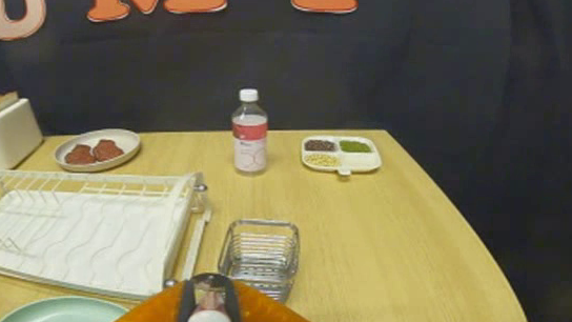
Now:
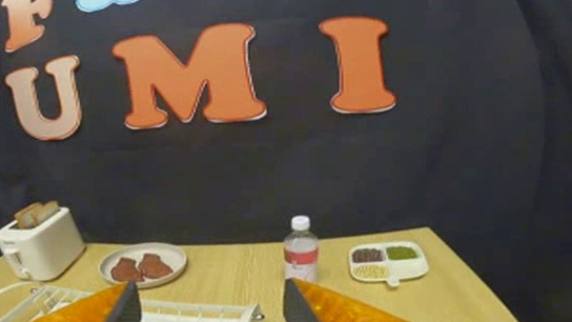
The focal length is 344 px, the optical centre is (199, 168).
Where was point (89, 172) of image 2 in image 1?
[51, 66]
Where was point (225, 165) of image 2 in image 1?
[183, 57]
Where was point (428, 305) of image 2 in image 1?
[377, 198]
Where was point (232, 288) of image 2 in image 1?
[182, 170]
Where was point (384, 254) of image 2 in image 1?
[337, 146]
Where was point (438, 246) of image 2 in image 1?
[394, 147]
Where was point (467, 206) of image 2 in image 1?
[425, 120]
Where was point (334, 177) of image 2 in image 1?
[291, 73]
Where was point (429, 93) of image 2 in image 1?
[392, 4]
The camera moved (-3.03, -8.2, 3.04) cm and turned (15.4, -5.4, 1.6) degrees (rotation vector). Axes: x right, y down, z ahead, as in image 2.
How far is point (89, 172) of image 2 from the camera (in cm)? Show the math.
Same point in image 1: (51, 66)
Lens distortion: too large to triangulate
Depth by eye ~ 95.0 cm
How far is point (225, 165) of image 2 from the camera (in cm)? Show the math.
Same point in image 1: (183, 57)
Lens distortion: too large to triangulate
Depth by eye ~ 85.0 cm
